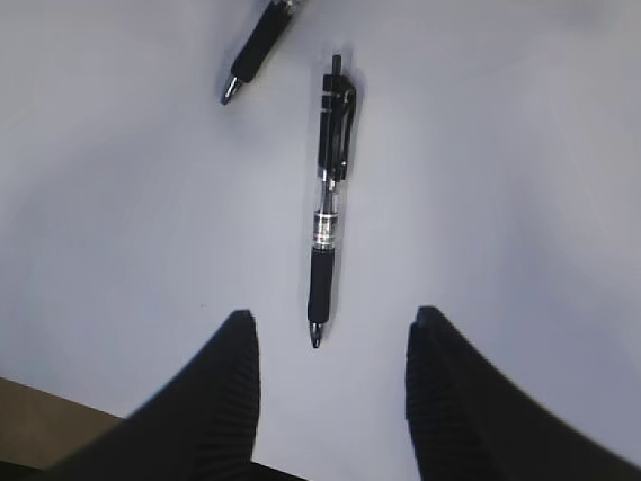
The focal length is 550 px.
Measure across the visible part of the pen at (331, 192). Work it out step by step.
Physical size ≈ 14.3 cm
Endpoints: (319, 345), (342, 67)
Size in pixels = sqrt((342 - 319)^2 + (345 - 67)^2) = 279 px
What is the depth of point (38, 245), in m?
0.33
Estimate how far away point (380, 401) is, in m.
0.29
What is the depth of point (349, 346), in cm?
29.1
